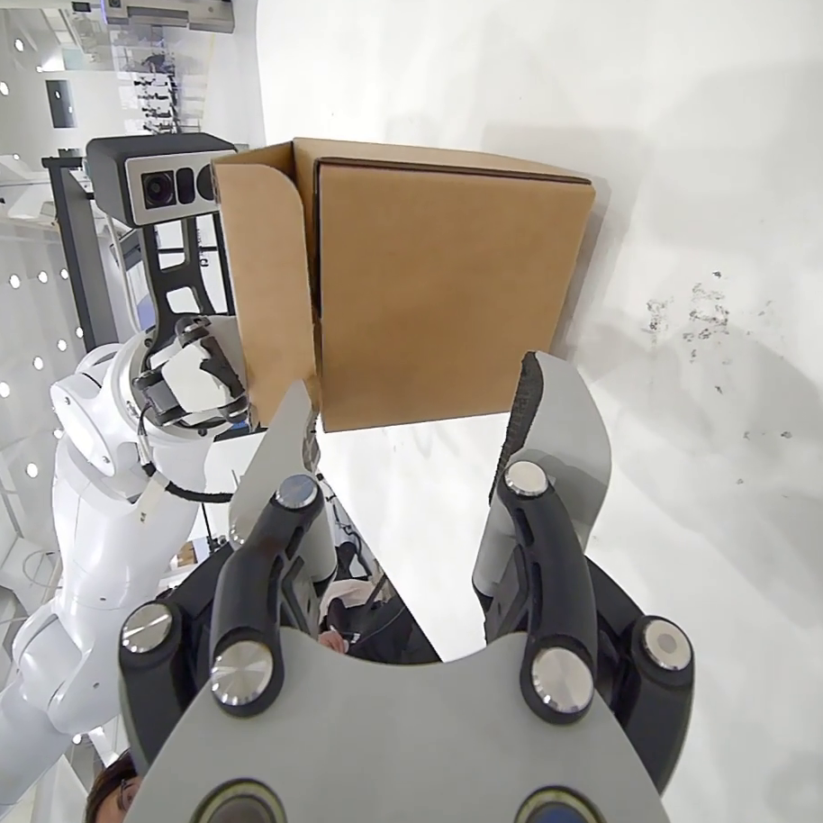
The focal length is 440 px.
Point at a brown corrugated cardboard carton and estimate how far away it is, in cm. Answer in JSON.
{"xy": [396, 281], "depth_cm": 11.7}
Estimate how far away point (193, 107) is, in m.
3.819
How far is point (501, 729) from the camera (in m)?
0.052
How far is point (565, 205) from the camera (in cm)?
12.3
